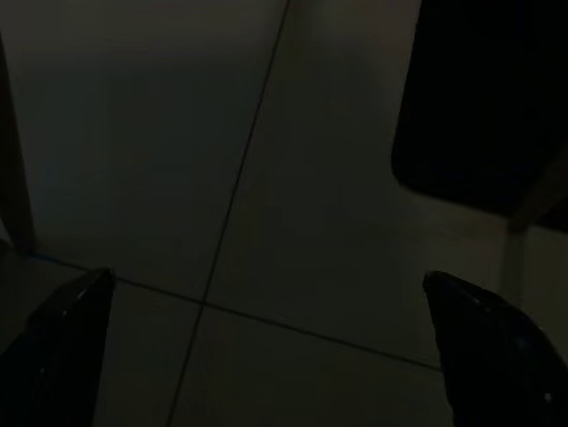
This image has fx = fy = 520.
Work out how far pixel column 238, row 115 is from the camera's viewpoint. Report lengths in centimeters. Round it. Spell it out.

Seventy-five centimetres

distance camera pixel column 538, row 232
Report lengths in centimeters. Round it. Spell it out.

Seventy-six centimetres

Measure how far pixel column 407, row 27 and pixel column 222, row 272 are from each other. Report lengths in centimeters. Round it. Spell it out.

Forty-seven centimetres

